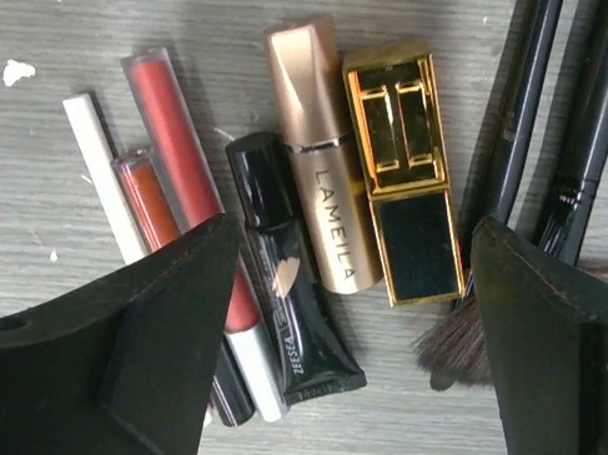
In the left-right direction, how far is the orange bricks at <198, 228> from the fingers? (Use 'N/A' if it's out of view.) N/A
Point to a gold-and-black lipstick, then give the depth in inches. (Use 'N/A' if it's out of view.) <406, 167>, 5.7 in
